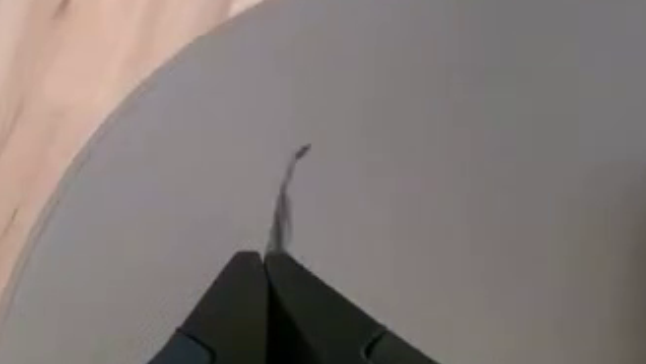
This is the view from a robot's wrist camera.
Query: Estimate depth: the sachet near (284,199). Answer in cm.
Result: About 23.1 cm.
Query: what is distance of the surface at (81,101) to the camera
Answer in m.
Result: About 0.231 m.
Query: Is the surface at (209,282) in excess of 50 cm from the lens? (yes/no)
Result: No.
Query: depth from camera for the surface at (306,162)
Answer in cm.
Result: About 23.6 cm.
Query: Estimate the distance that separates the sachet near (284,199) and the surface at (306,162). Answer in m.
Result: About 0.016 m.
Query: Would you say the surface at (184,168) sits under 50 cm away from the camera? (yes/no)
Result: Yes.
